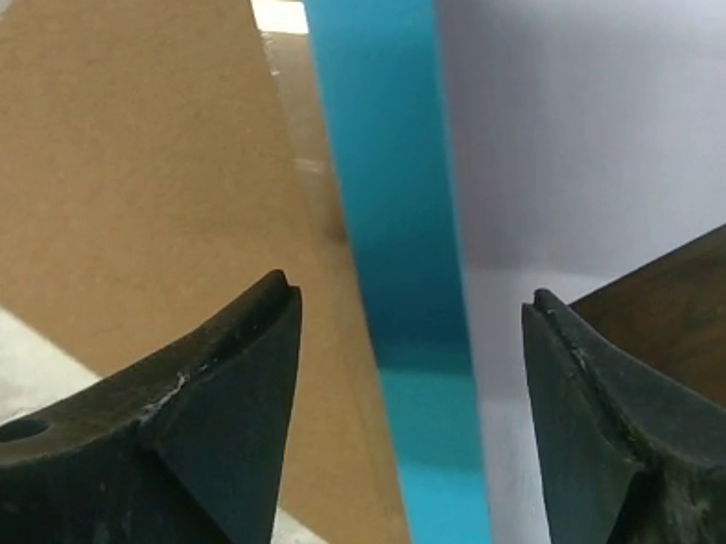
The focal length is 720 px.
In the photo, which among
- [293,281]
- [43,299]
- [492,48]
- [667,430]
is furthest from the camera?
[43,299]

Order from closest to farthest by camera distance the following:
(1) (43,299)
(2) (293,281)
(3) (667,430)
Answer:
(3) (667,430)
(2) (293,281)
(1) (43,299)

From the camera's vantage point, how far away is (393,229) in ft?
0.415

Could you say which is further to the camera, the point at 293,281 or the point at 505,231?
the point at 293,281

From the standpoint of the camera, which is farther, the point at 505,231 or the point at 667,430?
the point at 505,231

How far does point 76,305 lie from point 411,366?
0.335ft

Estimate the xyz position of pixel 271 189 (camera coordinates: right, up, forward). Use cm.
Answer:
(-2.0, 1.9, 16.3)

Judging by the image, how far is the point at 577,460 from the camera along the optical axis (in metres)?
0.090

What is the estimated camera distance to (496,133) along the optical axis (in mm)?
143

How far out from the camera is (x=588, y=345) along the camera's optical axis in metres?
0.105

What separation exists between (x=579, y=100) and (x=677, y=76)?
0.019 metres

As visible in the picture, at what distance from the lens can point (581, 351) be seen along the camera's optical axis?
0.338 ft

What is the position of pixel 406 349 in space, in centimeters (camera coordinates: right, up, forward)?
(0.9, -1.5, 14.3)

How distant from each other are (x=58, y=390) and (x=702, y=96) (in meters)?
0.196

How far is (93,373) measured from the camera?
0.217 metres

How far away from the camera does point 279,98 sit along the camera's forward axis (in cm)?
15.0

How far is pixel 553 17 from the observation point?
0.415 feet

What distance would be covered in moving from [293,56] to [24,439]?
9.1 cm

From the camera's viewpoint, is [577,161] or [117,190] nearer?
[577,161]

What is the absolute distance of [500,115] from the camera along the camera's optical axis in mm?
140

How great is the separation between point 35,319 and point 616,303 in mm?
154

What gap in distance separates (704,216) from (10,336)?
18.9 centimetres

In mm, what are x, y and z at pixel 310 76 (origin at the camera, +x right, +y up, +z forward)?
(-11, 40, 145)
